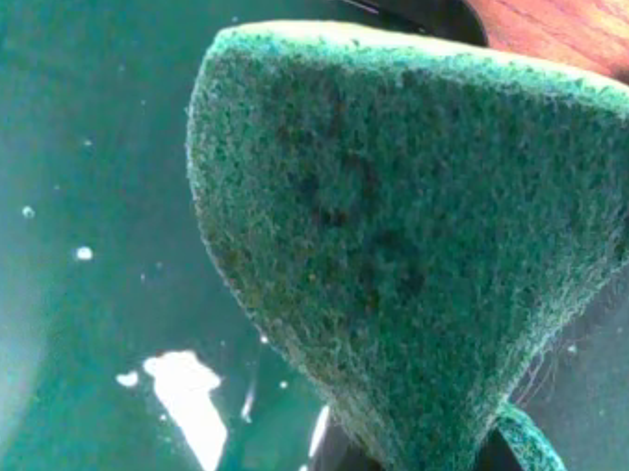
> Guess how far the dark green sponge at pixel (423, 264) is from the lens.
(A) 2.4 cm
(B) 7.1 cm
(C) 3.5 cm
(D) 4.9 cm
B
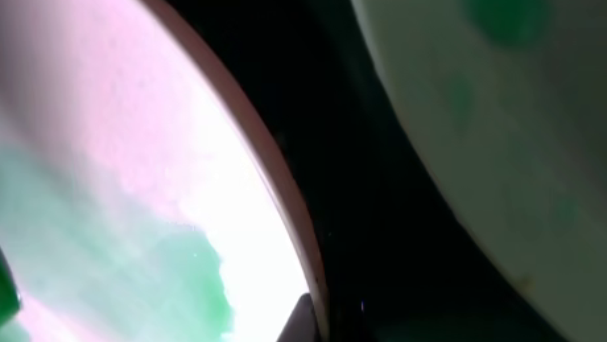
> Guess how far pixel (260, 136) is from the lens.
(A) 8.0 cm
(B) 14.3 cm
A
